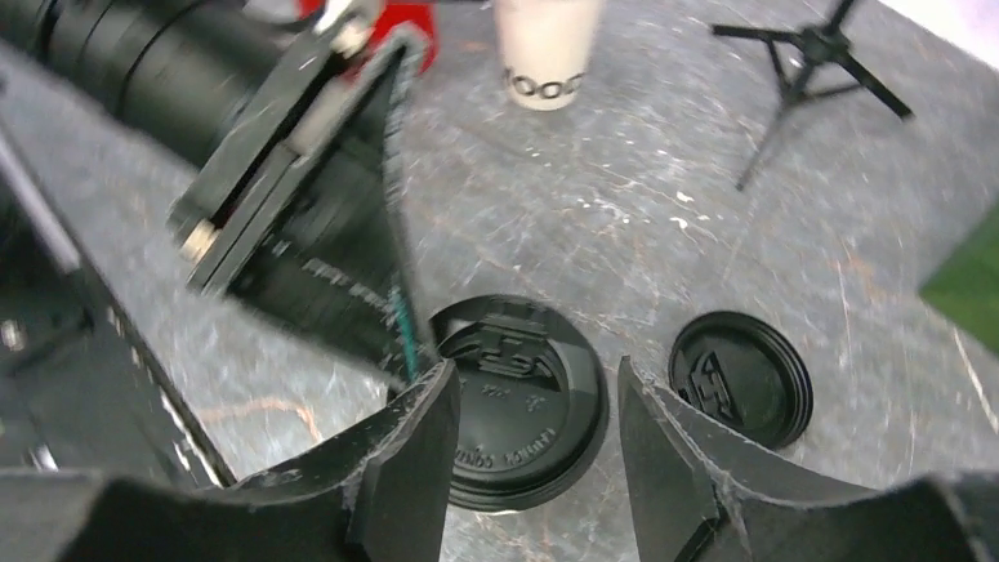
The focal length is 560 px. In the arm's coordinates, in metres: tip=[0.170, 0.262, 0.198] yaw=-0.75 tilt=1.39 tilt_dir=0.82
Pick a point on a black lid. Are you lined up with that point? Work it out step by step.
Black lid: at (737, 374)
Where the gripper would land if lowered vertically: (529, 444)
Offset right in the image ≈ 0.135 m
Offset up in the image ≈ 0.078 m
Image right, in the arm's axes = (cos(yaw), sin(yaw)) = (cos(-0.75), sin(-0.75)) = (0.732, -0.682)
Image up, in the arm's axes = (-sin(yaw), cos(yaw)) = (0.682, 0.732)
Move = offset right · image right + offset up · image up = 0.135 · (0.732, -0.682) + 0.078 · (0.682, 0.732) = (0.152, -0.035) m
Target = tip + move = (0.170, 0.262) + (0.152, -0.035) = (0.322, 0.227) m
Length of the move = √(0.152² + (-0.035)²) = 0.156 m
Lined up (within 0.02 m)? 0.156 ≥ 0.02, so no
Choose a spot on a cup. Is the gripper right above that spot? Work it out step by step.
Cup: at (556, 54)
Where the gripper would land if lowered vertically: (529, 444)
Offset right in the image ≈ 0.016 m
Offset up in the image ≈ 0.299 m
Image right, in the arm's axes = (cos(yaw), sin(yaw)) = (cos(-0.75), sin(-0.75)) = (0.732, -0.682)
Image up, in the arm's axes = (-sin(yaw), cos(yaw)) = (0.682, 0.732)
Move = offset right · image right + offset up · image up = 0.016 · (0.732, -0.682) + 0.299 · (0.682, 0.732) = (0.216, 0.208) m
Target = tip + move = (0.170, 0.262) + (0.216, 0.208) = (0.386, 0.470) m
Length of the move = √(0.216² + 0.208²) = 0.300 m
Lined up (within 0.02 m)? 0.300 ≥ 0.02, so no
